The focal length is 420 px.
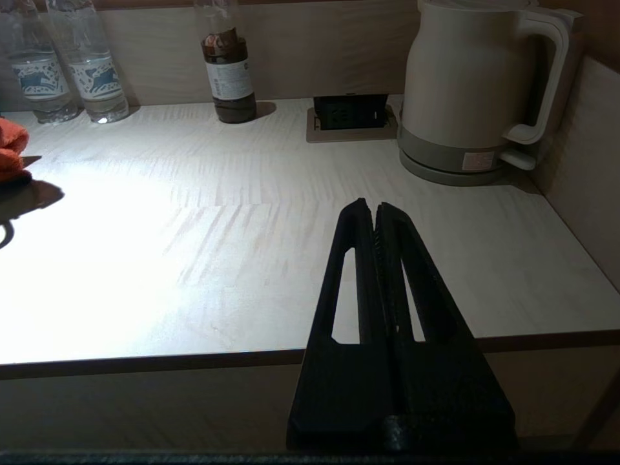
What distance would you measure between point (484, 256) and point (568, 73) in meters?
0.187

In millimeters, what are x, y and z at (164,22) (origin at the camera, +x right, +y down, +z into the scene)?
(-224, -325, 665)

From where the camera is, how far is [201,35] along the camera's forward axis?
0.612 metres

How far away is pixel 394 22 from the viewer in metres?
0.652

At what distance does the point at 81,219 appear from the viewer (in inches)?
19.09

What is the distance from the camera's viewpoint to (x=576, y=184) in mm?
389

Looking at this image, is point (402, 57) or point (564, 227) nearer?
point (564, 227)

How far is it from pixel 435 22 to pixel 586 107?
167 millimetres

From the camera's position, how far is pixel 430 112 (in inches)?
17.85

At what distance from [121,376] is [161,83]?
21.31 inches

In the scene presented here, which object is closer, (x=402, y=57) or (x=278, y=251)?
(x=278, y=251)

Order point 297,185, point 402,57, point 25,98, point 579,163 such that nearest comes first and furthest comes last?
point 579,163, point 297,185, point 402,57, point 25,98

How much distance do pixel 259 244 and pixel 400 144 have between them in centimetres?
23.2

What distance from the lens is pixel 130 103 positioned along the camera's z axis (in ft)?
2.458

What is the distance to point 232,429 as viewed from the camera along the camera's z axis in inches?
14.96

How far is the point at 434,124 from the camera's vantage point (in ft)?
1.491

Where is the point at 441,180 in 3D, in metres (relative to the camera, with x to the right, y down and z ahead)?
(0.157, -0.062, 0.484)

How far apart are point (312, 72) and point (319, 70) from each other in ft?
0.037

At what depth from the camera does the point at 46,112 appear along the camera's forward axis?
702 mm

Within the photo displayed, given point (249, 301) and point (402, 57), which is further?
point (402, 57)

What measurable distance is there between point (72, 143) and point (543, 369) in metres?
0.677

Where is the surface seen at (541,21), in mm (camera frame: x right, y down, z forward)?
(212, -194, 364)

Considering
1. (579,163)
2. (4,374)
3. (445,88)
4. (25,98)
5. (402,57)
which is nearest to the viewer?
(4,374)
